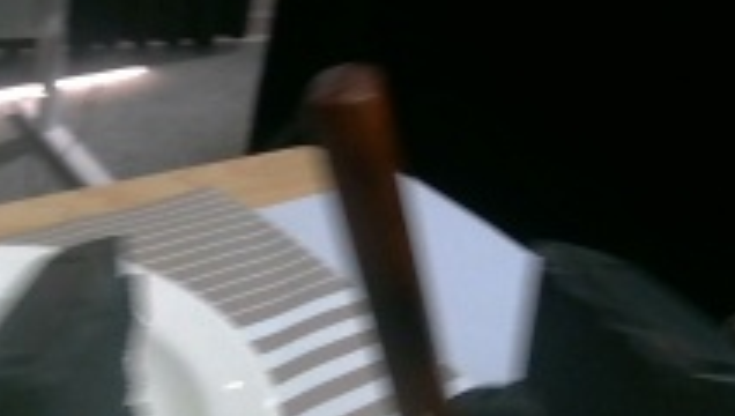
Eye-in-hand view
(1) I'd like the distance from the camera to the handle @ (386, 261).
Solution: Roughly 4.5 inches
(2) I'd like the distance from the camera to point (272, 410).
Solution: Roughly 12.5 inches
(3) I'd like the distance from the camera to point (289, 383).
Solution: Roughly 15.2 inches
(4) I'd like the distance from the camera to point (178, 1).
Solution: Roughly 98.0 inches
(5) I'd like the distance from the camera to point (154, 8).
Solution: Roughly 95.8 inches
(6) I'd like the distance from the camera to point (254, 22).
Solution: Roughly 110.7 inches
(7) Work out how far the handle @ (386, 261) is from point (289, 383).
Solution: Roughly 11.3 inches
